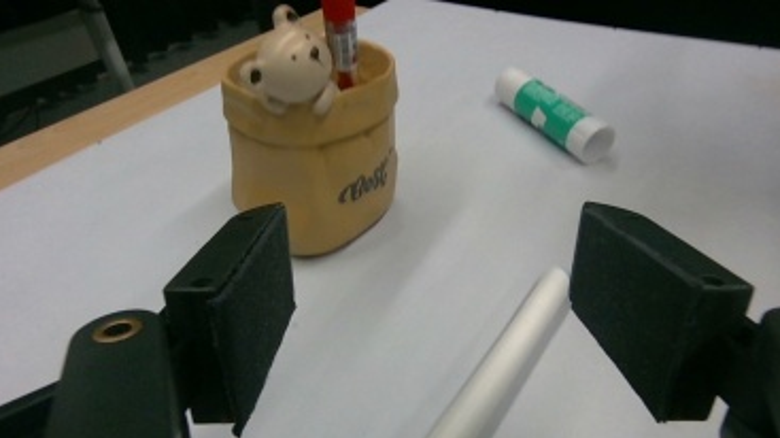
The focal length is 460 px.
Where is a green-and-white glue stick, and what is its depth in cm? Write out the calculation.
Position in the image: (555, 113)
Edges: (542, 131), (565, 98)
Size in the image = √((565 - 542)² + (131 - 98)²) = 40 px
Physical size ≈ 2.4 cm
Depth = focal length · physical size / size in the image = 460 · 2.4 / 40 = 27.6 cm
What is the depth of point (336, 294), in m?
0.208
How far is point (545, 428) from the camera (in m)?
0.160
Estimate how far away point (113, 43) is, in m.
1.491
